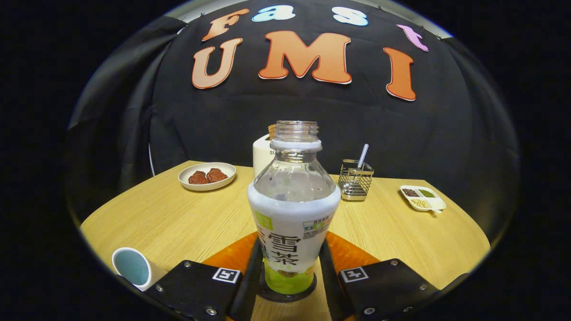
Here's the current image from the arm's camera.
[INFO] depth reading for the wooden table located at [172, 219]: 278 mm
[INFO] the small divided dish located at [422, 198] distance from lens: 312 mm
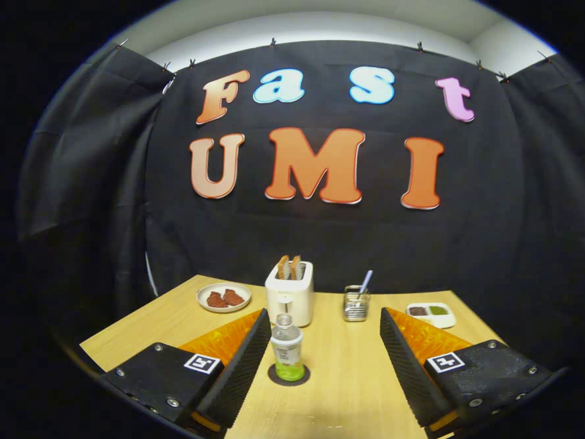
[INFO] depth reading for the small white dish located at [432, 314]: 503 mm
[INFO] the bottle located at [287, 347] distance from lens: 290 mm
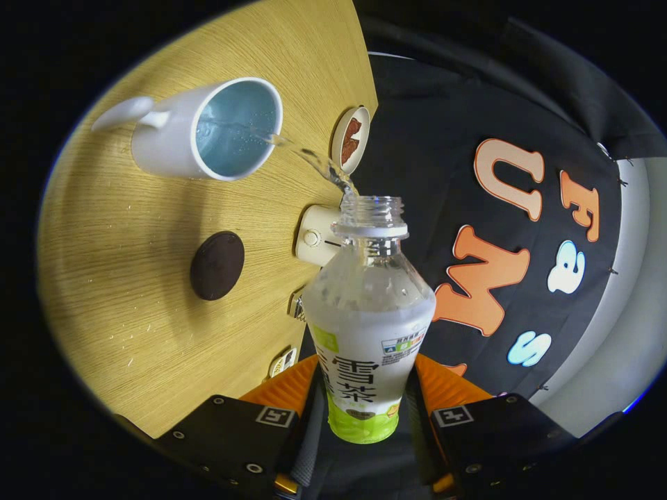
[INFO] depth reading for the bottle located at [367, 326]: 78 mm
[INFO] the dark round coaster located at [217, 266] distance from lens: 280 mm
